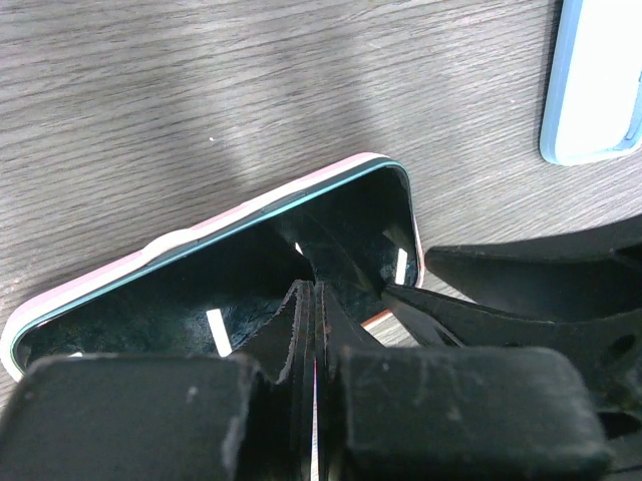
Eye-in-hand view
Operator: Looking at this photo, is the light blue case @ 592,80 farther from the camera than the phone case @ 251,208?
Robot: Yep
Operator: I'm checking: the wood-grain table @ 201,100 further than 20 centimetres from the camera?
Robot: Nope
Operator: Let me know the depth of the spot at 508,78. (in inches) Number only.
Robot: 7.3
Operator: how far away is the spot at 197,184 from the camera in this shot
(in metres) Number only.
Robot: 0.138
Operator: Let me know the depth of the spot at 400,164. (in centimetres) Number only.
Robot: 15.7
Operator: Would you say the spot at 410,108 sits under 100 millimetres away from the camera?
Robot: Nope
